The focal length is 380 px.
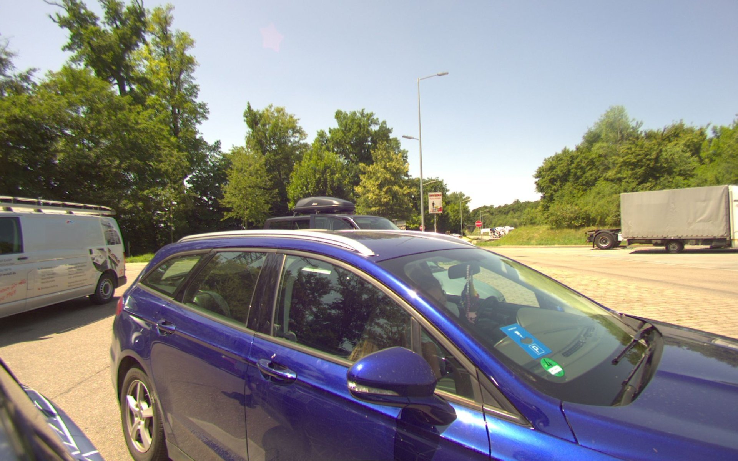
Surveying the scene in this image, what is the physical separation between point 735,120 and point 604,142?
10700mm

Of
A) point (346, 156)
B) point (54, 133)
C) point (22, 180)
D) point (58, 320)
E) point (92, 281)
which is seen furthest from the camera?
point (346, 156)

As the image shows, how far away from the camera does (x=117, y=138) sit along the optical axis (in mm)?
26324

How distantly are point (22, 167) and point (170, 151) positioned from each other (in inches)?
393

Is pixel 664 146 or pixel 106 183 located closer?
pixel 106 183

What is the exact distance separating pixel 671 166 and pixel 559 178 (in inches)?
489

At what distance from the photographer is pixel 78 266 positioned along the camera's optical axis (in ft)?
24.4

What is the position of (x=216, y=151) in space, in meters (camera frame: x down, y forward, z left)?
(-8.50, 43.26, 16.58)

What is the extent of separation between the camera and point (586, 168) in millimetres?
46025

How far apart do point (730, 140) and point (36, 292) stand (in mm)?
46706

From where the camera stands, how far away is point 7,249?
18.9ft

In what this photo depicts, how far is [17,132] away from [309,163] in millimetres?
20076

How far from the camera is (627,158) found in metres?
37.0

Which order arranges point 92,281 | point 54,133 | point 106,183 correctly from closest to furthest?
1. point 92,281
2. point 54,133
3. point 106,183

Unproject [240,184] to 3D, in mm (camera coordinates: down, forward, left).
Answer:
(-3501, 30893, 9914)

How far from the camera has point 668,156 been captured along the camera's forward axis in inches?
1357

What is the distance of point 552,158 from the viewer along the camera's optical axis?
50.0 metres

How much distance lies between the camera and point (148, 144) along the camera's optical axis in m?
28.3

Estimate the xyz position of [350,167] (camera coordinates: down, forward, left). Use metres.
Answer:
(-10.82, 69.00, 2.34)

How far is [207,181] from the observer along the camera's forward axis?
38148mm

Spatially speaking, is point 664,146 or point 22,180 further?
point 664,146

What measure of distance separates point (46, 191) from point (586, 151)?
54720mm

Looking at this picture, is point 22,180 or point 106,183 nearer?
point 22,180
